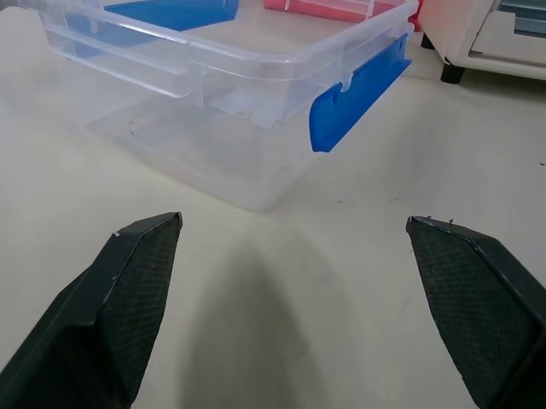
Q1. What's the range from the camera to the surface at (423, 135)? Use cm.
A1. About 23.4 cm

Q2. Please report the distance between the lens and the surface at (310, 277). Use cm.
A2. About 13.3 cm

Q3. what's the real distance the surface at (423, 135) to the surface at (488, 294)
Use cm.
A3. About 19.0 cm

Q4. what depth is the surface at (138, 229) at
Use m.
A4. About 0.077 m

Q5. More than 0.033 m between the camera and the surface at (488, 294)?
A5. Yes

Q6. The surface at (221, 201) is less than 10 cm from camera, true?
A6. No

